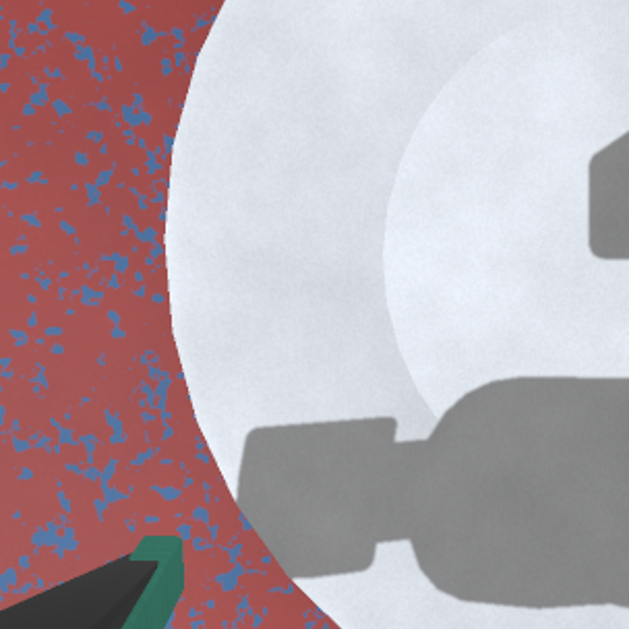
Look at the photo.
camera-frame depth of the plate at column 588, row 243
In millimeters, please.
Roughly 187 mm from the viewpoint.
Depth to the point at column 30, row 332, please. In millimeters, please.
Approximately 187 mm.
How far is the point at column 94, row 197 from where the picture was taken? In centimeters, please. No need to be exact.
Close to 19 cm.
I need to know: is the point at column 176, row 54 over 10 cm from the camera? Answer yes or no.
yes
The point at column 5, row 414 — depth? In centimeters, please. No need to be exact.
The depth is 19 cm.
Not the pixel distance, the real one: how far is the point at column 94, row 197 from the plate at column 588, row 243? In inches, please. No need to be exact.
I'd say 5 in.
